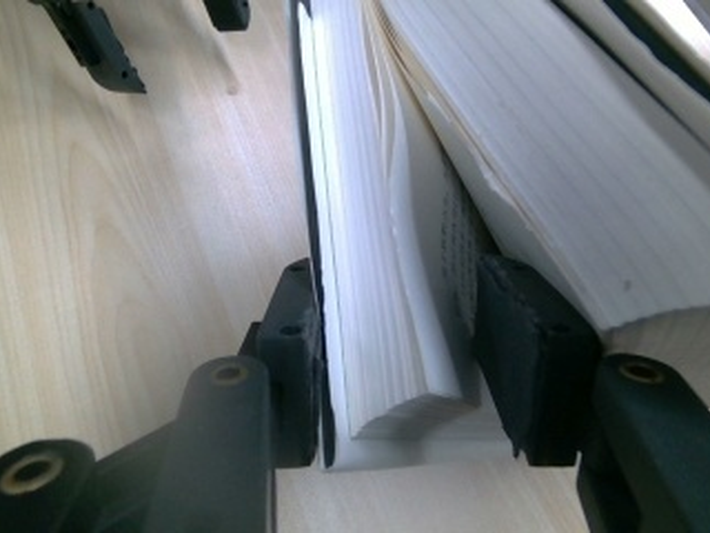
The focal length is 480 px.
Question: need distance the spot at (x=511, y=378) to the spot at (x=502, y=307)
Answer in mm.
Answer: 12 mm.

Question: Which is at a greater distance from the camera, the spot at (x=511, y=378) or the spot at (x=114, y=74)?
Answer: The spot at (x=114, y=74).

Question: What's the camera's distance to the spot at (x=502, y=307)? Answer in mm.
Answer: 86 mm.

